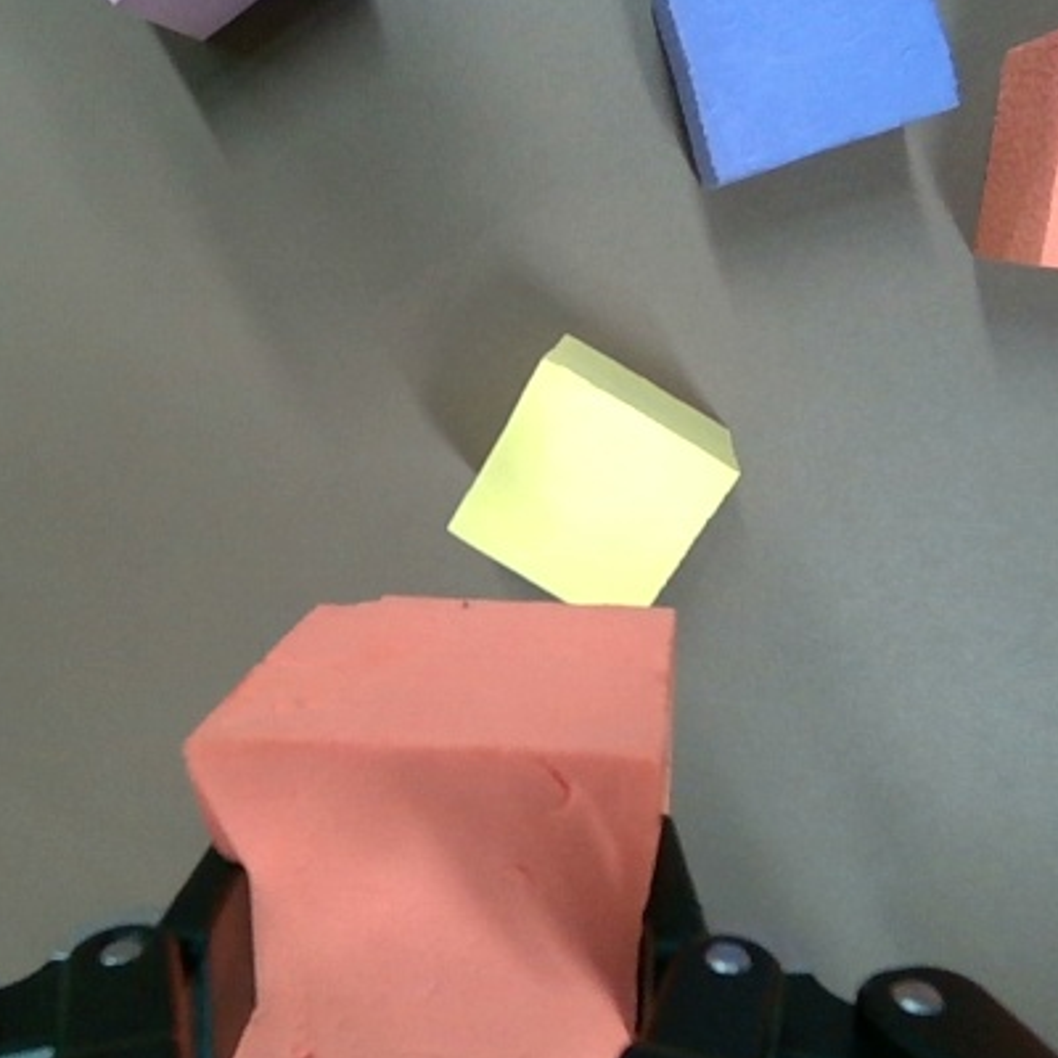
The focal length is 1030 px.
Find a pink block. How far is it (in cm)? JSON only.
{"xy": [435, 776], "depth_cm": 12.4}
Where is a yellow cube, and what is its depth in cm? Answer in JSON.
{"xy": [599, 485], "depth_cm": 29.2}
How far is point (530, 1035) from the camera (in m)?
0.129
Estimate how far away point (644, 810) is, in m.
0.121
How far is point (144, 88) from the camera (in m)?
0.336
